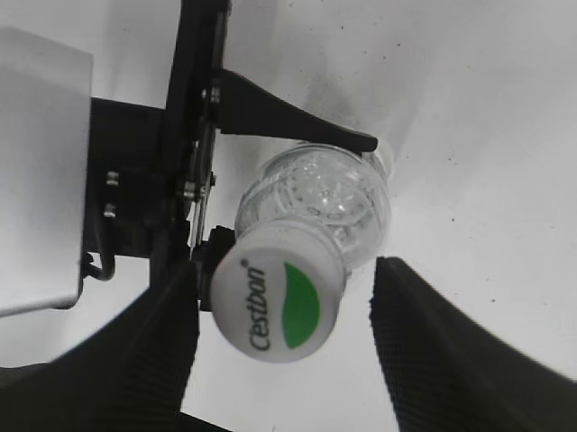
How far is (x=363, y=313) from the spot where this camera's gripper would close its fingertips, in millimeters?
179

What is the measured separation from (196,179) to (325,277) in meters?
0.09

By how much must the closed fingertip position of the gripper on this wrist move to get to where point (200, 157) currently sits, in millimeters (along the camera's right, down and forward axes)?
(-35, -42, 55)

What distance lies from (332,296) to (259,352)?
0.02 meters

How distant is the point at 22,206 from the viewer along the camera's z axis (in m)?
0.10

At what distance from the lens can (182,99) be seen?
0.17 meters

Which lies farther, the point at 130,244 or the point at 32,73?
the point at 130,244

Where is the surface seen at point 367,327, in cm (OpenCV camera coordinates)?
(5.0, 8.3, 28.8)

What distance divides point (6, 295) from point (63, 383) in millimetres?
56

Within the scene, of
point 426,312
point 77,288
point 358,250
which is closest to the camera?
point 426,312

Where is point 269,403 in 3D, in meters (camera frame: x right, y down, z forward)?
(-0.015, 0.146, 0.318)

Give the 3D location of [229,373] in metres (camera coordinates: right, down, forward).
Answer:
(-0.044, 0.125, 0.319)

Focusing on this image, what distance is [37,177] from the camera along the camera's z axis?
0.10 m

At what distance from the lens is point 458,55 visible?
0.24 metres

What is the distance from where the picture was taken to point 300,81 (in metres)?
0.26

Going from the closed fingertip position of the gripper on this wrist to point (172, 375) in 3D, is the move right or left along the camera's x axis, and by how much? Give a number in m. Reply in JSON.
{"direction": "left", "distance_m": 0.025}

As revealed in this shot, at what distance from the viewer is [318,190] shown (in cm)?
15.3

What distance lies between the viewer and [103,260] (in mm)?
179

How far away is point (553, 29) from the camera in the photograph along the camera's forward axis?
22.7 cm

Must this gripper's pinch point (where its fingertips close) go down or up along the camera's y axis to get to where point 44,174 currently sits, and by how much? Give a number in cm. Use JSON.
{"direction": "up", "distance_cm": 3.1}

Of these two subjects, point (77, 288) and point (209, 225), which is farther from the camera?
point (209, 225)

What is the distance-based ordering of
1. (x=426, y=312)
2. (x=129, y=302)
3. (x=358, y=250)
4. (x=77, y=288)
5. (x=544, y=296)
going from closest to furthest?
1. (x=426, y=312)
2. (x=77, y=288)
3. (x=358, y=250)
4. (x=544, y=296)
5. (x=129, y=302)

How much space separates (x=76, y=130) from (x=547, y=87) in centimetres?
23.0

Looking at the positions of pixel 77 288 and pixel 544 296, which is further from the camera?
pixel 544 296

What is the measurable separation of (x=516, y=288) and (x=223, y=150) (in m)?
0.20

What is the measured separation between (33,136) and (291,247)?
6.4cm

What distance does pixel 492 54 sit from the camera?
0.772ft
